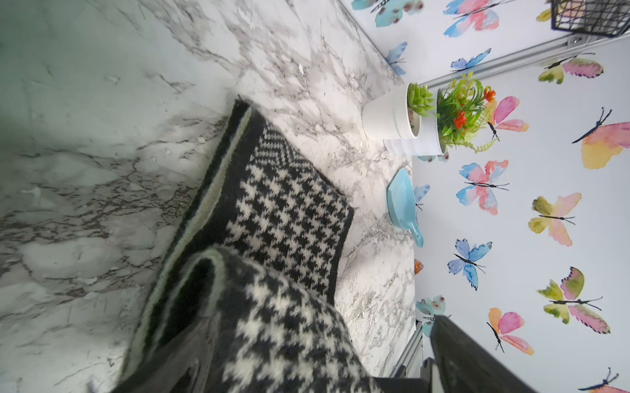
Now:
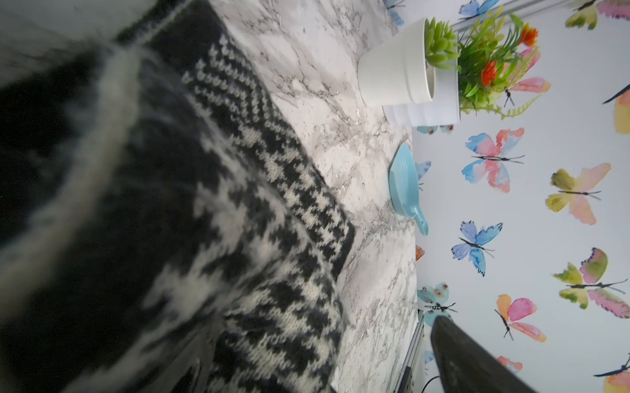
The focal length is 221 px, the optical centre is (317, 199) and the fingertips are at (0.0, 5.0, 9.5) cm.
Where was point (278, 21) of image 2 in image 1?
[309, 91]
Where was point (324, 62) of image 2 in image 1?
[337, 112]
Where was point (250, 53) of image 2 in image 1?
[292, 112]
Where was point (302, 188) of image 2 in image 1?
[314, 193]
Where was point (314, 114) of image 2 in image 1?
[328, 145]
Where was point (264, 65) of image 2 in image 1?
[299, 117]
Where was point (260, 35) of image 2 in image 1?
[298, 101]
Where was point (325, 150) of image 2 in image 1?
[335, 169]
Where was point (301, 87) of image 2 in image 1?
[320, 129]
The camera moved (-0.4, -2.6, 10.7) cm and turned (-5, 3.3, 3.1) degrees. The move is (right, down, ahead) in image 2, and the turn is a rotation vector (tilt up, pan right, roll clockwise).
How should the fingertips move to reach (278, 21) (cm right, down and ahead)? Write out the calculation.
In image 1: (309, 91)
Lens distortion: small
Without the rotation = (309, 91) rotated by (5, -3.3, -3.1) degrees = (289, 66)
Parallax in y = 66 − 21 = 45 px
Pixels from centre = 66 − 199 = -133 px
Depth = (focal length × move down − pixels from centre × move ahead) ÷ parallax = (221 × (-2.6) − (-133) × 10.7) ÷ 45 = (-574.6 − (-1423.1)) ÷ 45 = 848.5 ÷ 45 = 18.9 cm
Right of the camera ≈ -3.4 cm
Down from the camera ≈ -14.4 cm
Offset = (right, down, depth) − fingertips = (-3.4, -14.4, 18.9) − (0.0, 5.0, 9.5) = (-3.4, -19.4, 9.4) cm
If I closed now, would that point be between the fingertips? no
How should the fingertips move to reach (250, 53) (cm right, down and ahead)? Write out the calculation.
In image 1: (292, 112)
Lens distortion: small
Without the rotation = (292, 112) rotated by (5, -3.3, -3.1) degrees = (272, 90)
Parallax in y = 90 − 53 = 37 px
Pixels from centre = 90 − 199 = -109 px
Depth = (focal length × move down − pixels from centre × move ahead) ÷ parallax = (221 × (-2.6) − (-109) × 10.7) ÷ 37 = (-574.6 − (-1166.3)) ÷ 37 = 591.7 ÷ 37 = 16.0 cm
Right of the camera ≈ -4.9 cm
Down from the camera ≈ -9.9 cm
Offset = (right, down, depth) − fingertips = (-4.9, -9.9, 16.0) − (0.0, 5.0, 9.5) = (-4.9, -14.9, 6.5) cm
If I closed now, would that point be between the fingertips? no
